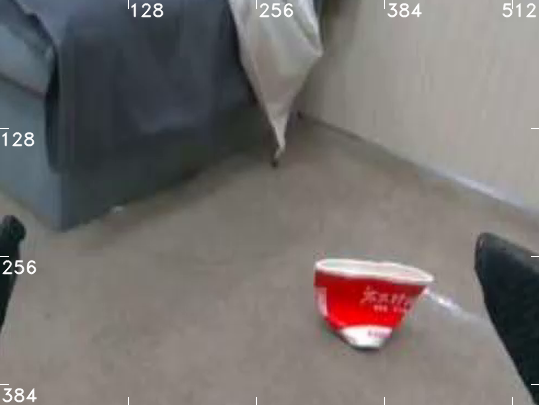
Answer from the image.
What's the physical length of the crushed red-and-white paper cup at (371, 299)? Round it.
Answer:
Approximately 13 centimeters.
